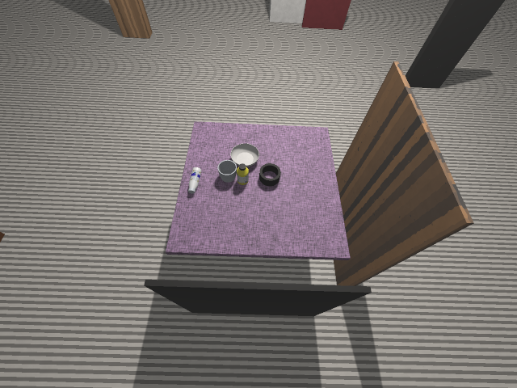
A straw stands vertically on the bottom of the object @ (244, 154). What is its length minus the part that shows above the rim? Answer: roughly 4 centimeters
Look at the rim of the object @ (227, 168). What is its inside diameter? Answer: roughly 8 centimeters
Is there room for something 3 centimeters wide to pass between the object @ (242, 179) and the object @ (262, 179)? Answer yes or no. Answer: yes
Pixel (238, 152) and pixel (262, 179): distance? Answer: roughly 22 centimeters
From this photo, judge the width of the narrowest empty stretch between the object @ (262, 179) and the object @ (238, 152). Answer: roughly 4 centimeters
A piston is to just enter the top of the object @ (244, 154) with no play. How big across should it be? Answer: roughly 14 centimeters
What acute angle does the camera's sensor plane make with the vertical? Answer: roughly 59 deg
